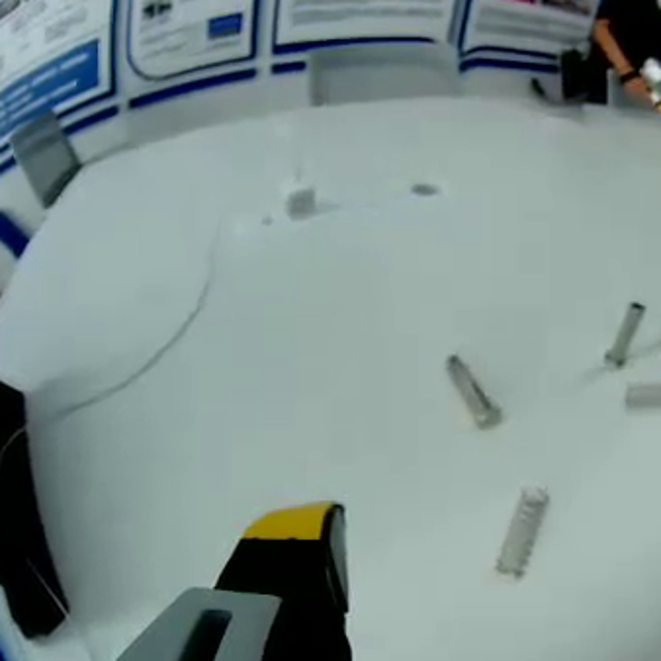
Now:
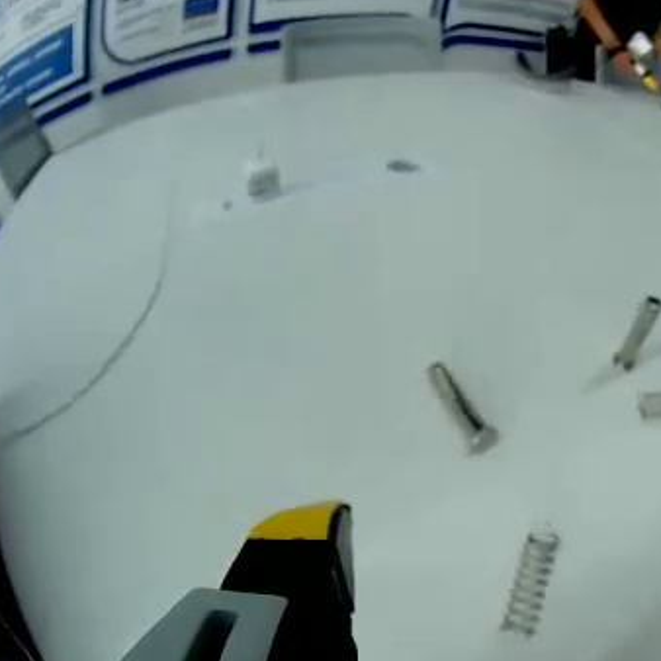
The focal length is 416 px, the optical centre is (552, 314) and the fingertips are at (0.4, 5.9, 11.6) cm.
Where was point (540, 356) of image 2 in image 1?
[542, 353]
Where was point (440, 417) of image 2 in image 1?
[454, 399]
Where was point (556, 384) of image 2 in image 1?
[555, 376]
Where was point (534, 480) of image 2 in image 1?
[532, 452]
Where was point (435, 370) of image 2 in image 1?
[451, 361]
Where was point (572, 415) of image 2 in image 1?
[567, 402]
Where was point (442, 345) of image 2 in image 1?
[458, 341]
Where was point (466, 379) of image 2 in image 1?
[477, 368]
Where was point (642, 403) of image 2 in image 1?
[627, 393]
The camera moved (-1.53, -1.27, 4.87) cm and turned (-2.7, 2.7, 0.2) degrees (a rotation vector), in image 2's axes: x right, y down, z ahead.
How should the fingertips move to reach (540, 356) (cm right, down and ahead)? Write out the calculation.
Match in image 1: (542, 353)
Lens distortion: small
Corrected for the turn = (542, 353) rotated by (2.7, -2.7, -0.2) degrees = (523, 333)
Shift in y = 333 - 356 = -23 px
Pixels from centre = 333 - 314 = 19 px
Depth = (focal length * move down - pixels from centre * move ahead) / shift = (416 * (-1.27) - 19 * 4.87) / (-23) = (-528.32 - 92.53) / (-23) = -620.85 / (-23) = 27.0 cm
Right of the camera = (x - centre x) * depth / focal length = (540 - 552) * 27.0 / 416 = -0.8 cm
Down from the camera = (y - centre y) * depth / focal length = (356 - 314) * 27.0 / 416 = 2.7 cm
From the fingertips = (right, down, depth) - fingertips = (-0.8, 2.7, 27.0) - (0.4, 5.9, 11.6) = (-1.2, -3.2, 15.4) cm
Between the fingers? no
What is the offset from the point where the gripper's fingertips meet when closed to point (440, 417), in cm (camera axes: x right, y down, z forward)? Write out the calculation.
Match in image 1: (454, 399)
Lens distortion: small
Corrected for the turn = (454, 399) rotated by (2.7, -2.7, -0.2) degrees = (434, 380)
Shift in y = 380 - 417 = -37 px
Pixels from centre = 380 - 314 = 66 px
Depth = (focal length * move down - pixels from centre * move ahead) / shift = (416 * (-1.27) - 66 * 4.87) / (-37) = (-528.32 - 321.42) / (-37) = -849.74 / (-37) = 23.0 cm
Right of the camera: about -6.5 cm
Down from the camera: about 6.0 cm
From the fingertips = (right, down, depth) - fingertips = (-6.5, 6.0, 23.0) - (0.4, 5.9, 11.6) = (-6.9, 0.1, 11.4) cm
Between the fingers? no
